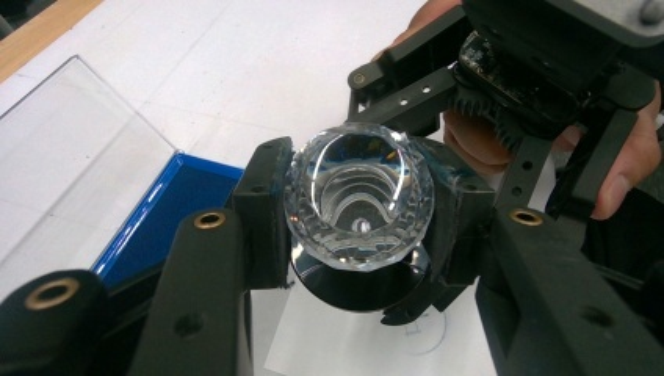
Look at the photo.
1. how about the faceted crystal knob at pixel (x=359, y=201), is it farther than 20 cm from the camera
no
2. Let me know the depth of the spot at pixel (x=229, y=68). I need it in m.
0.327
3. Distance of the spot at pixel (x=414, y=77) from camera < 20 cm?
yes
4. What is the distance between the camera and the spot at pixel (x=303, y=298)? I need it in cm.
20.5
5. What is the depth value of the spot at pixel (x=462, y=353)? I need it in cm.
18.6
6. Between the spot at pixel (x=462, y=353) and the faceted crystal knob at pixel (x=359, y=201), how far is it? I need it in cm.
14.2
